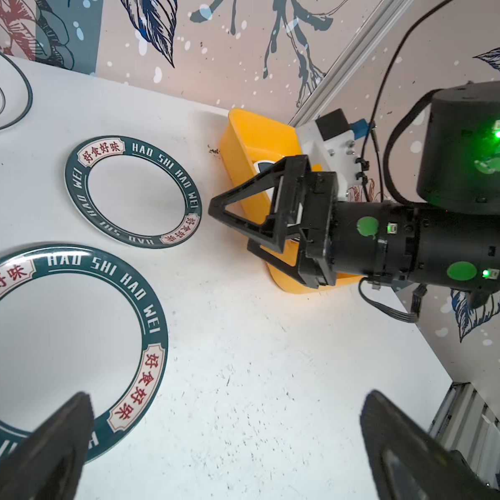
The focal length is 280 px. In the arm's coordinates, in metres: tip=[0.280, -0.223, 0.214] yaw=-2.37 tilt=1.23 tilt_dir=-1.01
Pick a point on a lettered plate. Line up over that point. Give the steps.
Lettered plate: at (51, 327)
Going straight down, the gripper lands at: (95, 462)
Gap right in the picture ≈ -0.066 m
Gap up in the picture ≈ 0.092 m
Picture right, in the arm's axes = (cos(yaw), sin(yaw)) = (cos(-2.37), sin(-2.37)) = (-0.717, -0.697)
Picture up, in the arm's axes = (-sin(yaw), cos(yaw)) = (0.697, -0.717)
Move = gap right × picture right + gap up × picture up = -0.066 × (-0.717, -0.697) + 0.092 × (0.697, -0.717) = (0.111, -0.020) m
Target = tip + move = (0.280, -0.223) + (0.111, -0.020) = (0.391, -0.243) m
Distance to move = √(0.111² + (-0.020)²) = 0.113 m
Already lined up (within 0.02 m)? 0.113 ≥ 0.02, so no
